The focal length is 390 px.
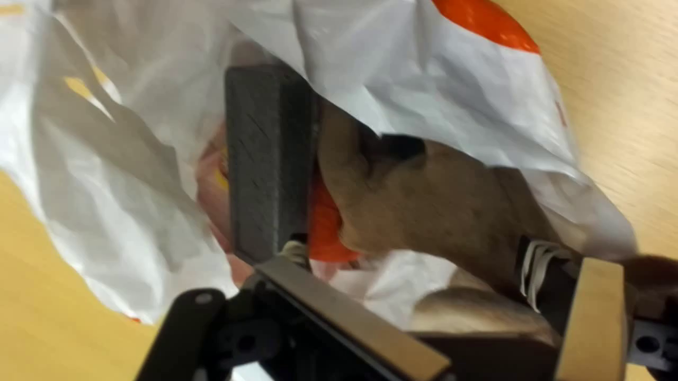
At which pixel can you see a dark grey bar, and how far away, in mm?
(257, 164), 215 mm

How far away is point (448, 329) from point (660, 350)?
0.078 metres

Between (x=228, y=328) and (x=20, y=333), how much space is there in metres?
0.600

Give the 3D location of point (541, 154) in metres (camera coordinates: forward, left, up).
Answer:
(0.180, -0.093, 0.018)

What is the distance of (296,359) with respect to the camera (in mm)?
101

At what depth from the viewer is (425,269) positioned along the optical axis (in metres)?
0.272

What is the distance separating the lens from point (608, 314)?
0.310 feet

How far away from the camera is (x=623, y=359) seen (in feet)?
0.258

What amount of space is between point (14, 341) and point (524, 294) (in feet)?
2.193

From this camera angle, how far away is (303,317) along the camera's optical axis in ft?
0.307

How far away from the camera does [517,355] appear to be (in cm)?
8.8

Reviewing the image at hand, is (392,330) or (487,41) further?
(487,41)

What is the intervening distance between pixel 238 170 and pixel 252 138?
0.023m

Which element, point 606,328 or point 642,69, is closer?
point 606,328

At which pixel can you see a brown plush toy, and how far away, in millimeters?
(423, 206), 194 millimeters

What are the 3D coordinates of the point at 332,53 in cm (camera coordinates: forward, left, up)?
(17.7, 0.4, 6.4)

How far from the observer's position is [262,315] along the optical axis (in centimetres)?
10.9

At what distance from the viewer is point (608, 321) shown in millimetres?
91

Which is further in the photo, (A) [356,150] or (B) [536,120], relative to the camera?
(A) [356,150]
